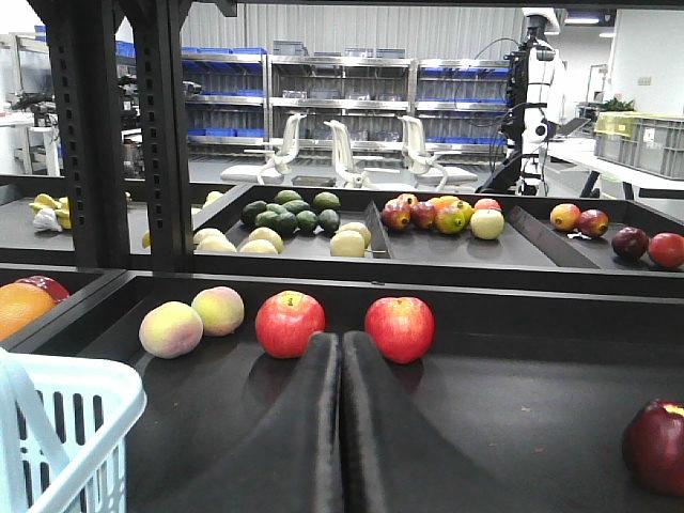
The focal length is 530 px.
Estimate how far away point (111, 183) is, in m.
0.89
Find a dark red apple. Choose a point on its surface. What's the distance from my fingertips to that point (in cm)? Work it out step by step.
Where the fingertips would meet: pixel (339, 371), depth ≈ 12.0 cm
Dark red apple: pixel (631, 241), depth ≈ 118.5 cm
Ahead = object depth - fingertip depth = 118.5 - 12.0 = 106.5 cm
Right of the fingertips ≈ 64.8 cm
Down from the fingertips ≈ -2.6 cm
Straight-line distance = √(ahead² + right² + down²) = √(106.5² + 64.8² + (-2.6)²) = 124.7 cm
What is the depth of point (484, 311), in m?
0.83
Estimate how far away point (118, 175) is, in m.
0.90
